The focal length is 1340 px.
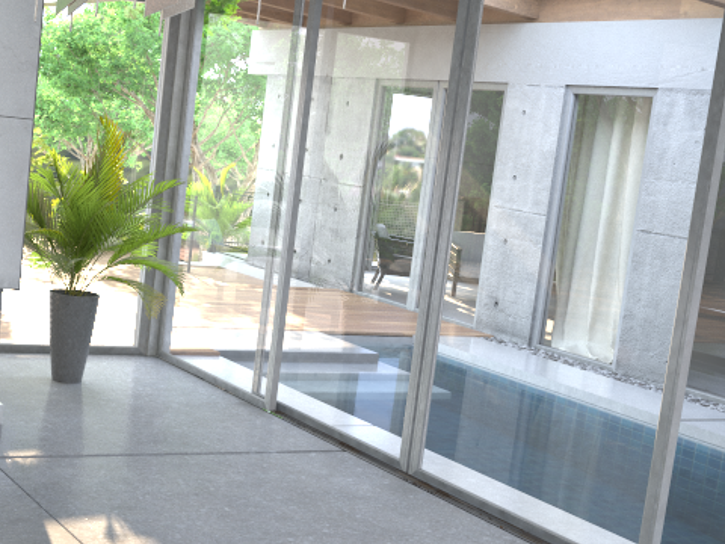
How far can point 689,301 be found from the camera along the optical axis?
580 cm

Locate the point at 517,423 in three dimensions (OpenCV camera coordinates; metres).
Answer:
(0.76, 0.75, 6.70)

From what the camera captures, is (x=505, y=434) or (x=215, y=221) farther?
(x=215, y=221)

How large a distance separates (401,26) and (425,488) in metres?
2.61

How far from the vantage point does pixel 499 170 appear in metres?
6.92

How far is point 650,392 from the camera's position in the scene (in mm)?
5969

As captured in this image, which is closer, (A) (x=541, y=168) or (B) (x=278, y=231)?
(A) (x=541, y=168)

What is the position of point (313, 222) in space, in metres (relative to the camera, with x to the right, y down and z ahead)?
(-0.31, -0.31, 8.44)

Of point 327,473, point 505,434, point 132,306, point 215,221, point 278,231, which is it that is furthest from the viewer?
point 132,306

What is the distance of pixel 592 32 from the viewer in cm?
641

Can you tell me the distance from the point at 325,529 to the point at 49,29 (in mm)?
4786

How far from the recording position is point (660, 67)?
19.8ft

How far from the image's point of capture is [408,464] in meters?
7.46

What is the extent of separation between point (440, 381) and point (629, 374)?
4.59ft

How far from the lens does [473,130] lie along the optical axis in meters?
7.12

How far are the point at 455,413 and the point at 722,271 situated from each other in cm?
479

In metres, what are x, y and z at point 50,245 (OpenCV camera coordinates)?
(-2.27, -0.20, 9.62)

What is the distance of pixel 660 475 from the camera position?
588 cm

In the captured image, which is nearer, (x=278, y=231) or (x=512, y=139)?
(x=512, y=139)

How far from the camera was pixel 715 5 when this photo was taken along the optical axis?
5793mm

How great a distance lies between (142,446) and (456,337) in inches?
71.5

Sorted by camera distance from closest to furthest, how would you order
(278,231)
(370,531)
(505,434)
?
(370,531), (505,434), (278,231)

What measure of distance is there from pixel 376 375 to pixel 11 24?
2.82m
